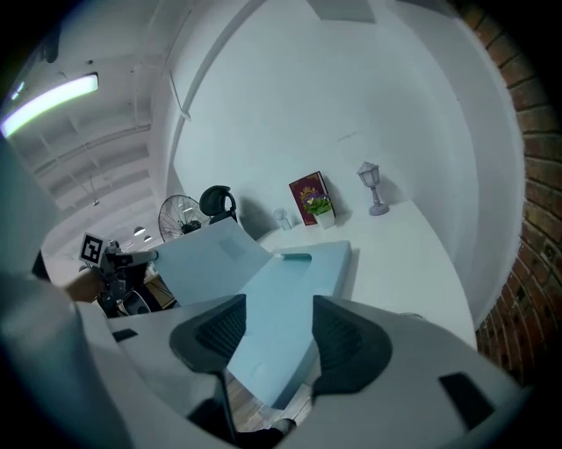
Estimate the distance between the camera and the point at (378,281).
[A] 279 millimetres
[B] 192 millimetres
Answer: B
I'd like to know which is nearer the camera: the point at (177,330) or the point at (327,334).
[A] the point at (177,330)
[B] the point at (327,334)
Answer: A
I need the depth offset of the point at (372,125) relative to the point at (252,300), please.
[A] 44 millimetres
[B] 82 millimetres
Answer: B
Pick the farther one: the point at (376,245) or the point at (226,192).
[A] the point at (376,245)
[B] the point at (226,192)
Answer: B
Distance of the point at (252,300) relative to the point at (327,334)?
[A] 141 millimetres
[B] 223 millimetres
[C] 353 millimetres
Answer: B
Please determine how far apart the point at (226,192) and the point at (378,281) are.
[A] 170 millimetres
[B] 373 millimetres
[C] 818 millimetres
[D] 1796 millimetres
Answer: C
